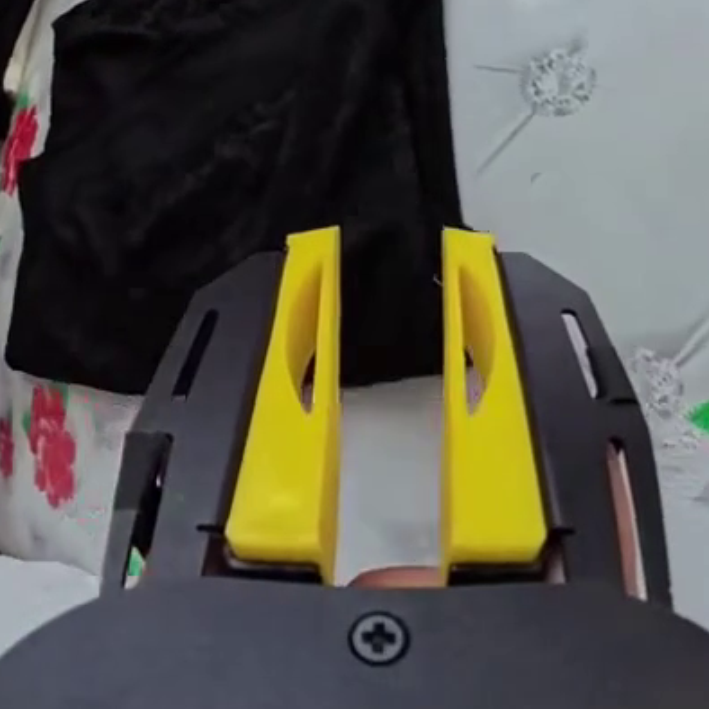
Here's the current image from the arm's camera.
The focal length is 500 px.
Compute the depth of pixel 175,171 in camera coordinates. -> Approximately 459 mm
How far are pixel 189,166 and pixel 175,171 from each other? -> Approximately 24 mm
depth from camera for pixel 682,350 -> Approximately 240 mm
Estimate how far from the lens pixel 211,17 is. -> Approximately 447 mm
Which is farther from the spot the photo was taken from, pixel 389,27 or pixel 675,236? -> Pixel 389,27
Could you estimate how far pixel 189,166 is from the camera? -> Approximately 446 mm
